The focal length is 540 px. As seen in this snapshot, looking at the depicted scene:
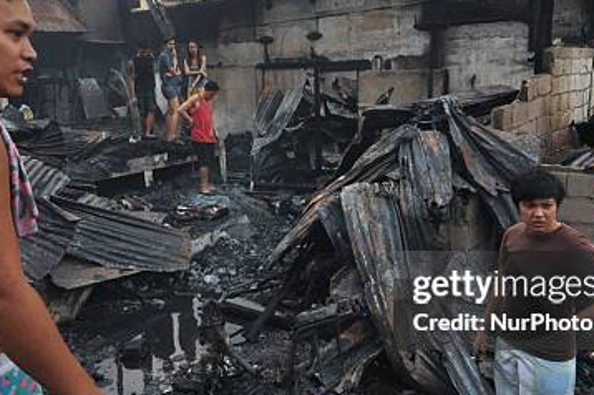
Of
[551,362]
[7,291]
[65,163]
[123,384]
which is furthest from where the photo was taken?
[65,163]

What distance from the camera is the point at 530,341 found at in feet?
8.57

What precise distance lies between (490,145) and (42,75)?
1481cm

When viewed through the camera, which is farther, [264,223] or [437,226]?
[264,223]

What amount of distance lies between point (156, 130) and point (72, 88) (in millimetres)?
4846

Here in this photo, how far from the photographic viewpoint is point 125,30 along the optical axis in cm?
1522

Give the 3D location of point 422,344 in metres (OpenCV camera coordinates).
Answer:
(0.88, 1.03, 3.84)

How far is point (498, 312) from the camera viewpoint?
2.93 metres

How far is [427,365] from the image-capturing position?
375 centimetres

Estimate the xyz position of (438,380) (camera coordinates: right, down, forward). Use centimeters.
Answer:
(96, 124, 369)

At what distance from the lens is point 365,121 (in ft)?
19.1

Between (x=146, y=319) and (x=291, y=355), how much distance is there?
2.21 metres

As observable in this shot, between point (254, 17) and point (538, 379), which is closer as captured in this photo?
point (538, 379)

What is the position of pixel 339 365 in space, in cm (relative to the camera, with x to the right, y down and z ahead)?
(30, 118, 383)

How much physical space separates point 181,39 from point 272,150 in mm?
7421

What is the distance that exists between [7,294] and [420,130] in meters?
4.31

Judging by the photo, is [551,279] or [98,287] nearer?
[551,279]

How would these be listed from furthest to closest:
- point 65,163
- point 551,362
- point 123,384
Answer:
point 65,163 → point 123,384 → point 551,362

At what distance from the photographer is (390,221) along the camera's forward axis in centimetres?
438

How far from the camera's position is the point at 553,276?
101 inches

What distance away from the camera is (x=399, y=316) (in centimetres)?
393

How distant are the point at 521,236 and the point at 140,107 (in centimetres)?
1122

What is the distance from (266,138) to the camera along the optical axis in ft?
31.9
